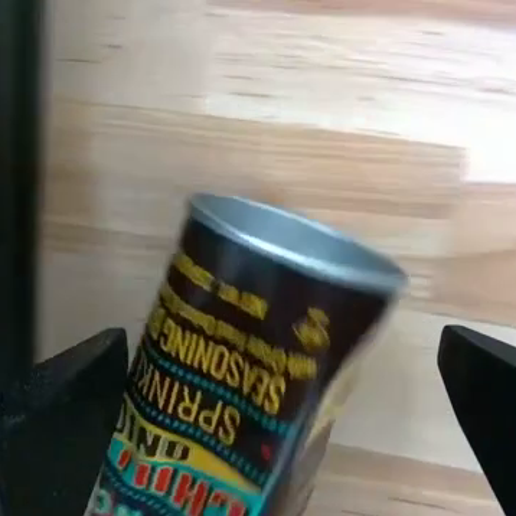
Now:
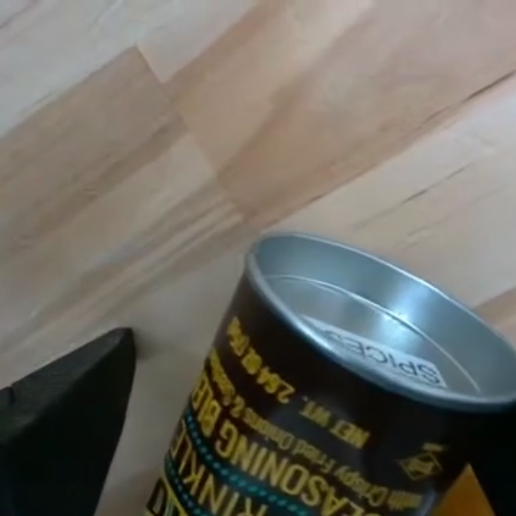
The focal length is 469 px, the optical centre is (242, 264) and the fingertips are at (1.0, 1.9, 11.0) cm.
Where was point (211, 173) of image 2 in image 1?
[439, 253]
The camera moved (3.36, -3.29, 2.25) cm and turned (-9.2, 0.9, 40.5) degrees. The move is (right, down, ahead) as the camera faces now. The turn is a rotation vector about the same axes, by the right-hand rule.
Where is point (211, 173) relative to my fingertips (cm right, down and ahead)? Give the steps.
Same point in image 1: (439, 253)
Lens distortion: small
Corrected for the turn = (439, 253) rotated by (9.2, -0.9, -40.5) degrees = (356, 55)
Disparity in x = 356 - 211 = 145 px
Pixels from centre = 356 - 242 = 114 px
Depth = (focal length * move right - pixels from centre * move ahead) / disparity = (469 * 3.36 - 114 * 2.25) / 145 = (1575.84 - 256.5) / 145 = 1319.34 / 145 = 9.1 cm
Right of the camera = (x - centre x) * depth / focal length = (211 - 242) * 9.1 / 469 = -0.6 cm
Down from the camera = (y - centre y) * depth / focal length = (173 - 264) * 9.1 / 469 = -1.8 cm
Offset = (right, down, depth) - fingertips = (-0.6, -1.8, 9.1) - (1.0, 1.9, 11.0) = (-1.6, -3.7, -1.9) cm
Would closing now pinch that exact spot? no
